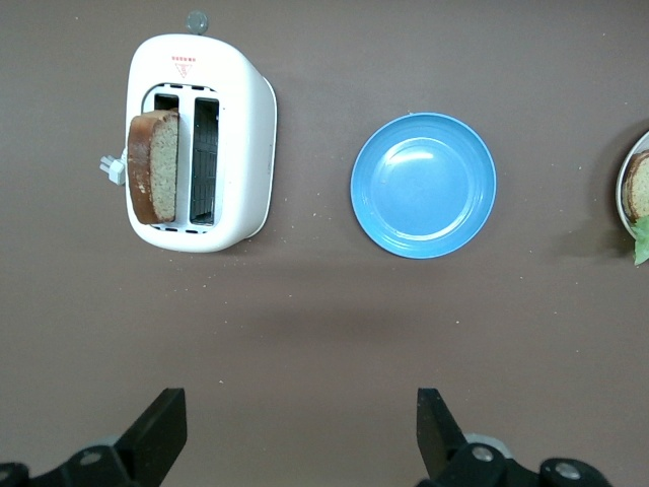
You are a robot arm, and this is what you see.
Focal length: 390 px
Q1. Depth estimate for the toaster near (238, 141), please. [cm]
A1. 40.3 cm

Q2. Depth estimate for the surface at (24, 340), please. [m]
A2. 0.619 m

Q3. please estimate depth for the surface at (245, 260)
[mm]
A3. 588 mm

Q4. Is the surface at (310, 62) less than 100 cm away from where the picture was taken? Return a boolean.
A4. true

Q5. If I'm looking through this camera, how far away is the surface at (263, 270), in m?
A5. 0.590 m

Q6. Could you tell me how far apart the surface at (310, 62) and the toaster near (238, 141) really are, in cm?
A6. 20.8 cm

